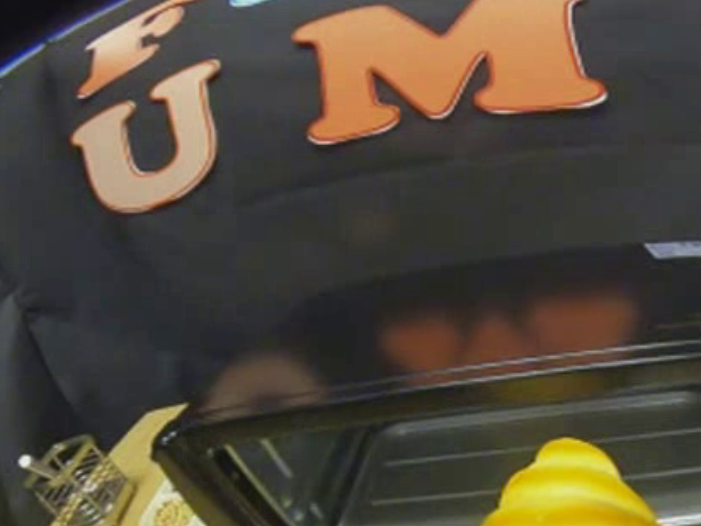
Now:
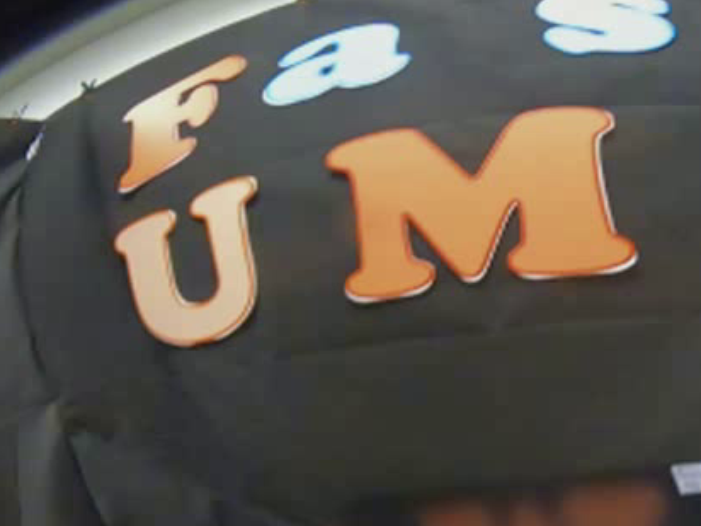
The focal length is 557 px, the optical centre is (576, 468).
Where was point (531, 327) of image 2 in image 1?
[499, 157]
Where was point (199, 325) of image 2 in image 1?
[156, 190]
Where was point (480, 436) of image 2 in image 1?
[446, 266]
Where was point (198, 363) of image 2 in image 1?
[154, 226]
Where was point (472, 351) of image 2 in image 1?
[437, 183]
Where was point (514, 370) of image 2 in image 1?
[480, 199]
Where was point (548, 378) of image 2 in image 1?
[515, 206]
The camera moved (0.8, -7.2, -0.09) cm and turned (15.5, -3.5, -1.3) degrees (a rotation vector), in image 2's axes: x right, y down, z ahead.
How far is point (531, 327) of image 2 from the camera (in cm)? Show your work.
Match in image 1: (499, 157)
Lens distortion: too large to triangulate
Estimated depth ≈ 75.8 cm
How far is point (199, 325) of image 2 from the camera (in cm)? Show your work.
Match in image 1: (156, 190)
Lens distortion: too large to triangulate
Estimated depth ≈ 76.5 cm
